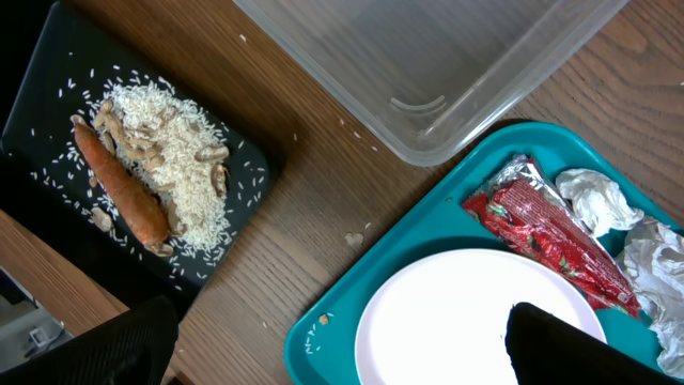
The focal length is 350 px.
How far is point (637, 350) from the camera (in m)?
0.264
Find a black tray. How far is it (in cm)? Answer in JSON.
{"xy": [44, 127], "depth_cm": 32.3}
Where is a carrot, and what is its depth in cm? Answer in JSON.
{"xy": [122, 187], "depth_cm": 29.1}
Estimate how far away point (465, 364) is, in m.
0.287
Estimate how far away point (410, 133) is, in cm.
26.5
